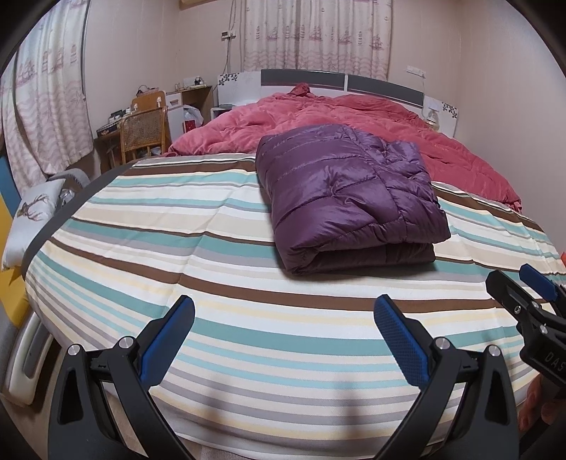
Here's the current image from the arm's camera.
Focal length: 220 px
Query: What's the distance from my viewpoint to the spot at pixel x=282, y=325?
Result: Approximately 8.1in.
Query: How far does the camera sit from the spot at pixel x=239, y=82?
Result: Roughly 76.2in from the viewpoint.
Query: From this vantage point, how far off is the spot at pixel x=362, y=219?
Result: 8.7in.
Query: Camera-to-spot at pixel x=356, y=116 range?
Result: Roughly 42.7in.
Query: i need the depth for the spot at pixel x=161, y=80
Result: It's 66.8in away.
